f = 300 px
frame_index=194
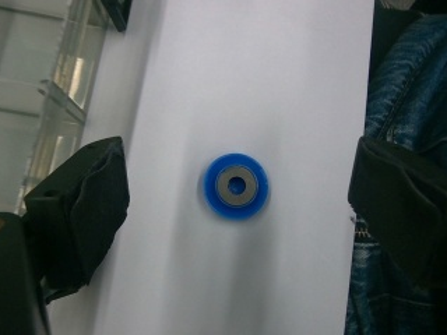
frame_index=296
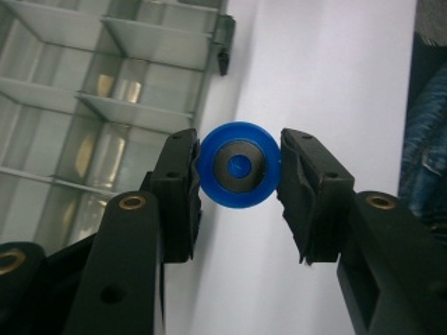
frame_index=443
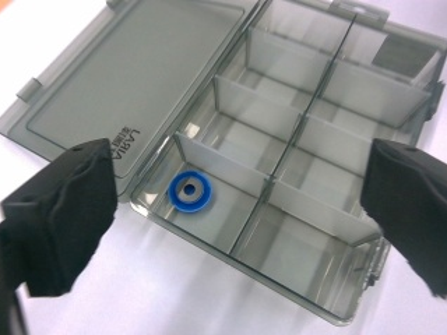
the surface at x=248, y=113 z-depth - 8.7 in
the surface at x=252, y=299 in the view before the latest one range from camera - 7.2 in
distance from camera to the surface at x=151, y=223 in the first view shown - 5.4 in
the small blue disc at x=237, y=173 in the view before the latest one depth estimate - 3.8 in
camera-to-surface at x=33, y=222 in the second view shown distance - 7.6 in
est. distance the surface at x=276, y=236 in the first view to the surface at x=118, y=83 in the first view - 4.1 in
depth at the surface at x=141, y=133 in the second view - 8.0 in
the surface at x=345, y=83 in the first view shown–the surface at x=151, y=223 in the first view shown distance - 4.7 in
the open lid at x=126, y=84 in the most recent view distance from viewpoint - 9.7 in
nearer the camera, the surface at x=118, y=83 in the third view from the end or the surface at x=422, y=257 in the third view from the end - the surface at x=422, y=257 in the third view from the end
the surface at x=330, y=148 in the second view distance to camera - 7.9 in
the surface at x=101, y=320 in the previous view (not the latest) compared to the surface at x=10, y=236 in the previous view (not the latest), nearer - the surface at x=101, y=320 in the previous view (not the latest)
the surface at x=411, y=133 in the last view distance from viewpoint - 7.5 in
